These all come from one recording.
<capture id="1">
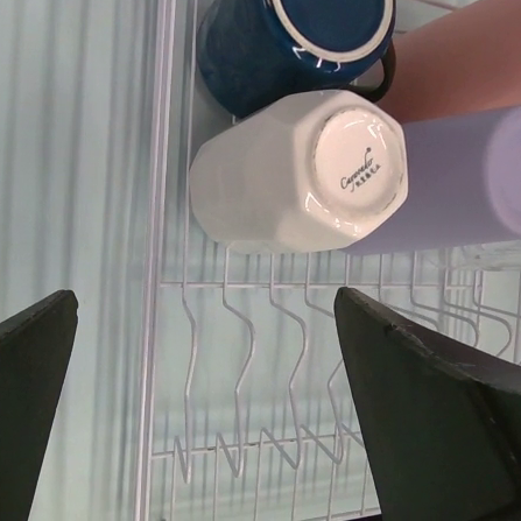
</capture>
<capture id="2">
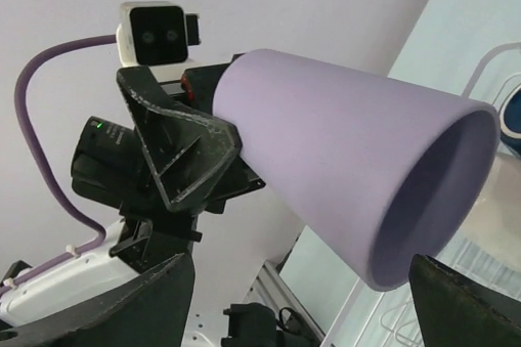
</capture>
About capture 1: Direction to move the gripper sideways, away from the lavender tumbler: left.
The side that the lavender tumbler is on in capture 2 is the right.
